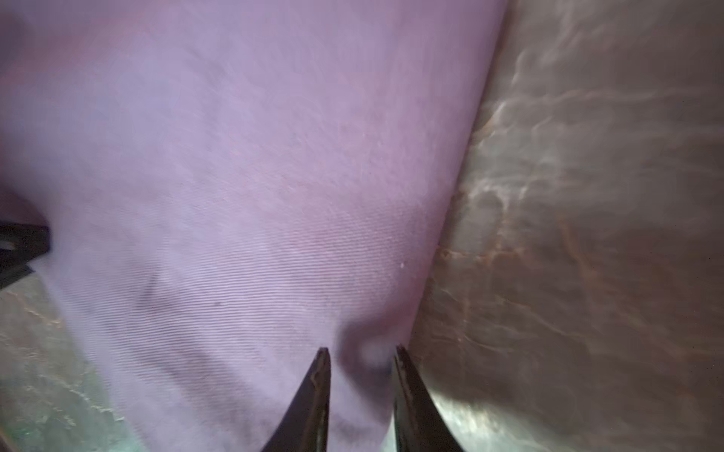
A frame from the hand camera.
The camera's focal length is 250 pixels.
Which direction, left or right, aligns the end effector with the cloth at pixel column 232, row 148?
left
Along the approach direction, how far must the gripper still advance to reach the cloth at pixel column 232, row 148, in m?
0.049
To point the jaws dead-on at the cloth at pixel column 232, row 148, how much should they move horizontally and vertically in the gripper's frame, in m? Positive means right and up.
[-0.055, 0.065]
